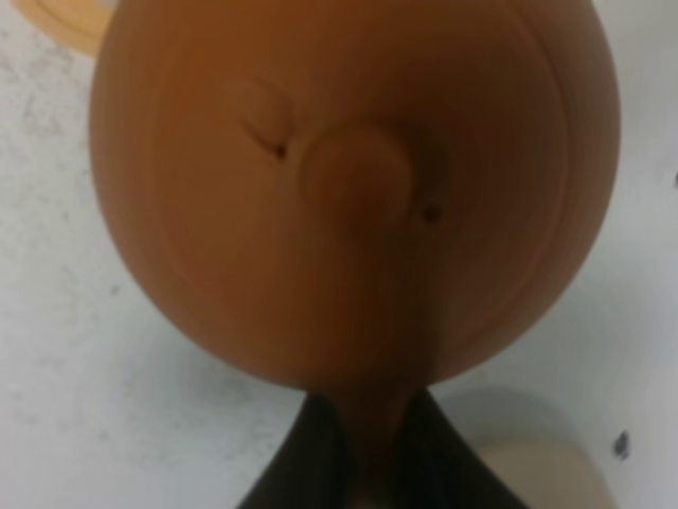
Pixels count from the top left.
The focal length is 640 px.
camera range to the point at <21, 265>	17.2 cm
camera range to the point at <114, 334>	18.3 cm
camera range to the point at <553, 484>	23.6 cm
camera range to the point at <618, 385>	25.2 cm
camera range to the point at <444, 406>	22.4 cm
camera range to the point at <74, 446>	18.2 cm
